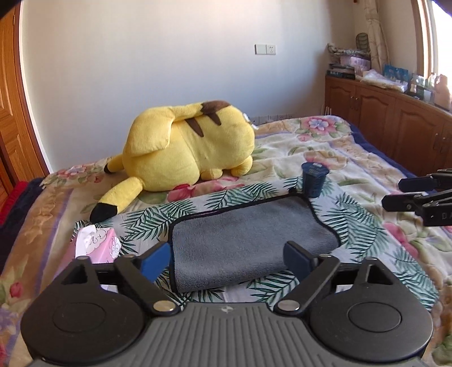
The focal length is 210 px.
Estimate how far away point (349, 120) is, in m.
1.41
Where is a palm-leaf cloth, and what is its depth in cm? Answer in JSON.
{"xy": [147, 223], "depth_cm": 43.3}
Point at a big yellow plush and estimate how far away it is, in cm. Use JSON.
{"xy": [186, 147], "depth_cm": 54.0}
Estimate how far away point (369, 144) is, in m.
0.77
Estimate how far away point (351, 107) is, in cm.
133.6
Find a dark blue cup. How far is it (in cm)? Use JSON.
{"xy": [313, 181], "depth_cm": 44.1}
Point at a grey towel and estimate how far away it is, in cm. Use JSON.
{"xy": [249, 237], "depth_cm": 37.0}
